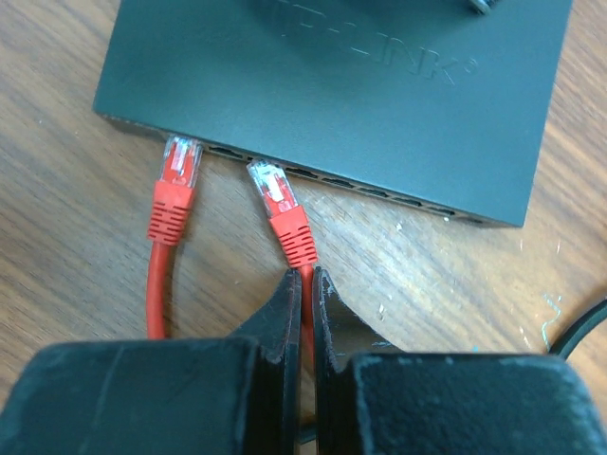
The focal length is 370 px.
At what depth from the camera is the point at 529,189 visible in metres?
0.141

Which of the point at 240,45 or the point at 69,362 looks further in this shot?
the point at 240,45

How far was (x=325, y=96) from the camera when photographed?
0.132 meters

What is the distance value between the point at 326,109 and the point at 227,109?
0.035 meters

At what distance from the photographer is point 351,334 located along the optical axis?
87mm

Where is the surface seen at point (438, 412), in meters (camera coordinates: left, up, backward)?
(-0.010, -0.015, -0.030)

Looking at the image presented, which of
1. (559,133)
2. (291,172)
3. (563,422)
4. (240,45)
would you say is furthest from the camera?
(559,133)

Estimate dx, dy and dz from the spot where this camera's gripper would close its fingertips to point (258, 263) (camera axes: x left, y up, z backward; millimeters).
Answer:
(20, 6, -2)

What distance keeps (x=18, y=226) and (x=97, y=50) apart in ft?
0.240

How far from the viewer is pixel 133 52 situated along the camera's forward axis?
0.125 m

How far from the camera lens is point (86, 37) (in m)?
0.142

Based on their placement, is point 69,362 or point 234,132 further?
point 234,132

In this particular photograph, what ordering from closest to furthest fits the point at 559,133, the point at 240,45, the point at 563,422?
the point at 563,422 < the point at 240,45 < the point at 559,133

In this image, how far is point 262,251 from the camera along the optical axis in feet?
0.497

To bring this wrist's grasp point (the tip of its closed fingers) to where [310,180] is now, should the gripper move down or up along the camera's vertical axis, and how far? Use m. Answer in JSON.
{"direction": "up", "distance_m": 0.040}

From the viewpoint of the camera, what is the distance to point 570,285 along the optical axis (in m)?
0.173

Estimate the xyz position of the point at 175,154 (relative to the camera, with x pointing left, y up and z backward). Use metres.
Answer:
(0.049, 0.028, -0.133)

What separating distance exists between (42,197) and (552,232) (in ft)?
0.710

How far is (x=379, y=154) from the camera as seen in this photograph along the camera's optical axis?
0.441 ft

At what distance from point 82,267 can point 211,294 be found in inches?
1.95

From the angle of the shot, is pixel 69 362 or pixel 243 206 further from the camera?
pixel 243 206

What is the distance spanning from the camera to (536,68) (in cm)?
14.1

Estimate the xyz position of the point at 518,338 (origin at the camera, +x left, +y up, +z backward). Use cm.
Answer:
(-9.4, -4.8, -16.8)

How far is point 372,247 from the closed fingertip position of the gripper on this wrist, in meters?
0.031

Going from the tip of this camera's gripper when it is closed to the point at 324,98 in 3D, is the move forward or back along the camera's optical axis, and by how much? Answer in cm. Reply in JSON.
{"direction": "back", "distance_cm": 1.8}

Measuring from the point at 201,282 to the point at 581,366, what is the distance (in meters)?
0.178

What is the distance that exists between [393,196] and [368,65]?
0.049m
